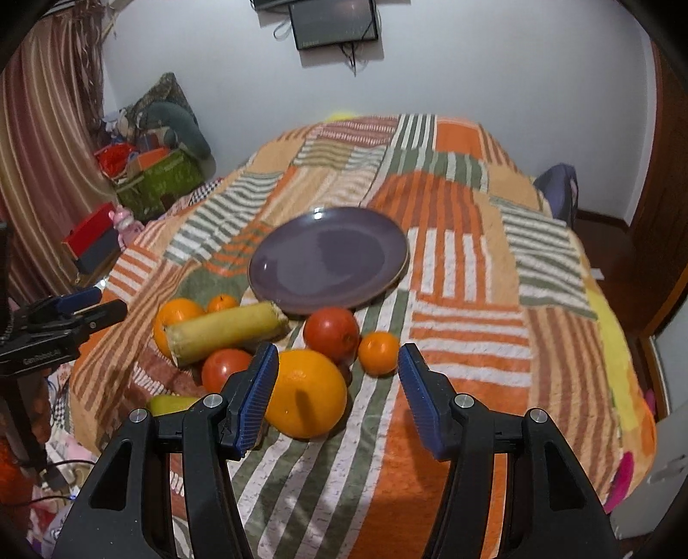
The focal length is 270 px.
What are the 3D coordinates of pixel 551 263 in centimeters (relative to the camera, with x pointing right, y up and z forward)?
(27.3, 2.8, 25.5)

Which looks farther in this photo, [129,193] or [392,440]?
[129,193]

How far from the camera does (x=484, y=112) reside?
97.5 cm

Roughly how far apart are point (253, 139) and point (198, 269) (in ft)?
4.40

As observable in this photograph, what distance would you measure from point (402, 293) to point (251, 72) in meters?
1.48

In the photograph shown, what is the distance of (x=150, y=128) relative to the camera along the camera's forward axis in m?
1.10

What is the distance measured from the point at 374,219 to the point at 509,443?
1.056 feet

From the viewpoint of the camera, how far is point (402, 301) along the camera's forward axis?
25.2cm

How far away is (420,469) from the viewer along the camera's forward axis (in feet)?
0.45

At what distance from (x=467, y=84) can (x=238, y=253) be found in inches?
52.08

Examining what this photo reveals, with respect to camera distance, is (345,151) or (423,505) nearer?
(423,505)

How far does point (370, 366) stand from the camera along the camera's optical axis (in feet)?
0.64

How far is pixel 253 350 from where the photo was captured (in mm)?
236

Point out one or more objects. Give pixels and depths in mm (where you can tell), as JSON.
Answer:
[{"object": "screen", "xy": [333, 23]}, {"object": "purple plate", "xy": [328, 257], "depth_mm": 326}]

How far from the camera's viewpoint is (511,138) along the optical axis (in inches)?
40.30

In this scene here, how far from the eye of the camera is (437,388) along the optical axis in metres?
0.08

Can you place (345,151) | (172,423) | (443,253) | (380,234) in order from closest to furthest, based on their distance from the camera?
(172,423) → (443,253) → (380,234) → (345,151)

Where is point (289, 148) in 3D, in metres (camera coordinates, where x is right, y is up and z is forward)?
(-0.110, 0.324, 0.564)
